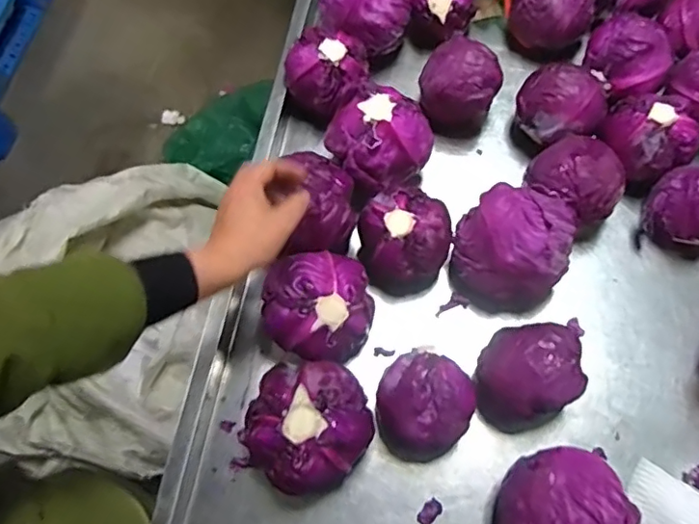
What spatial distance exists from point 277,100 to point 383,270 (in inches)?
11.66

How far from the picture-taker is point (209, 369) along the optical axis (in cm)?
64.1

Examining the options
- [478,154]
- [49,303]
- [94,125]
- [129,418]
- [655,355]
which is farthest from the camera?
[94,125]

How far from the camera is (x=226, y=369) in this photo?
2.232 feet

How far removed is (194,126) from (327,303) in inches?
46.93

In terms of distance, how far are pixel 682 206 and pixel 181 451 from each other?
2.069ft

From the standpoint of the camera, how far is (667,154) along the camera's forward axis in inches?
26.27

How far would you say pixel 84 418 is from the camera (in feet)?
3.958

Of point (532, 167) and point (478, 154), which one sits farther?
point (478, 154)

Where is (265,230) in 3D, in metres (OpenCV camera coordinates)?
(-0.074, -0.029, 0.517)

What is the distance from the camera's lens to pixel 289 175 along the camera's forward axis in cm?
57.7

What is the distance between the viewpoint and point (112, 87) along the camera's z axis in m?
1.677

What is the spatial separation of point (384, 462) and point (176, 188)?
35.30 inches

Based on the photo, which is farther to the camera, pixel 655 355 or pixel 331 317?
pixel 655 355

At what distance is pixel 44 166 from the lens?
1.666 meters

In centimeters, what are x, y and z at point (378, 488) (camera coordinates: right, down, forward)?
(3.3, 24.2, 61.6)

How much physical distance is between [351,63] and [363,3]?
9.4 centimetres

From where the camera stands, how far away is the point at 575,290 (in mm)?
694

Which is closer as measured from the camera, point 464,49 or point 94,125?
point 464,49

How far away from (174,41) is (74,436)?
1.153 m

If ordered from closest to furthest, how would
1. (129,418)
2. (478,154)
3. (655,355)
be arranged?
1. (655,355)
2. (478,154)
3. (129,418)

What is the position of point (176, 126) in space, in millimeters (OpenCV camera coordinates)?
(-502, -400, 1692)

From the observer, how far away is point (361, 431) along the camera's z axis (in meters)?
0.569
